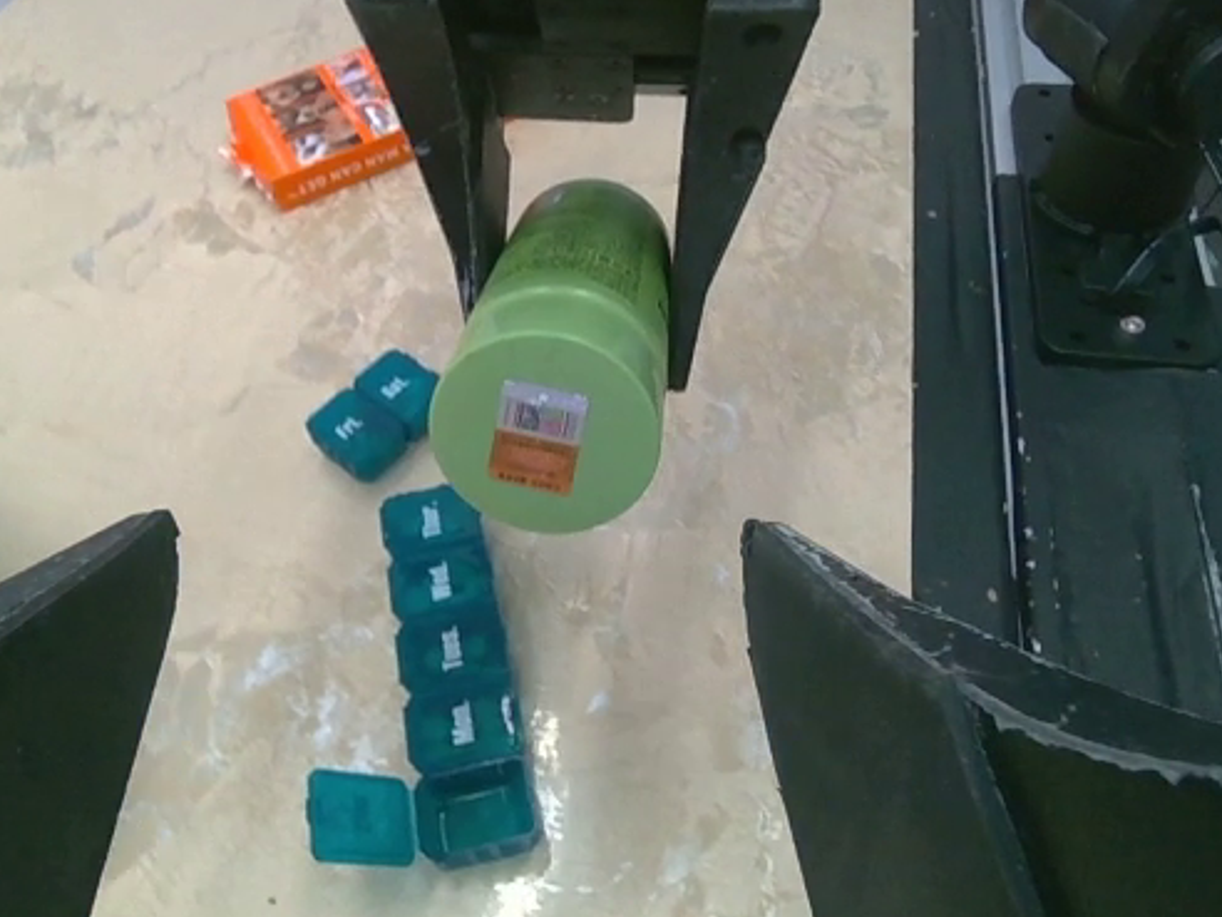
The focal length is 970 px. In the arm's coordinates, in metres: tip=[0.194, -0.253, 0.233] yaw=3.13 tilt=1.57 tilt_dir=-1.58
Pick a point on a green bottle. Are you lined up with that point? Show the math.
Green bottle: at (547, 421)
Where the gripper would land if lowered straight down: (595, 913)
Offset right in the picture ≈ 0.011 m, ignoring height (the point only appears left of the landing spot because of the viewpoint)
Offset up in the picture ≈ 0.049 m
Picture right, in the arm's axes = (cos(yaw), sin(yaw)) = (cos(3.13), sin(3.13)) = (-1.000, 0.012)
Picture up, in the arm's axes = (-sin(yaw), cos(yaw)) = (-0.012, -1.000)
Move = offset right × picture right + offset up × picture up = 0.011 × (-1.000, 0.012) + 0.049 × (-0.012, -1.000) = (-0.012, -0.049) m
New position = tip + move = (0.194, -0.253) + (-0.012, -0.049) = (0.182, -0.302) m
Distance to move = √((-0.012)² + (-0.049)²) = 0.050 m
Lined up (within 0.02 m)? 0.050 ≥ 0.02, so no
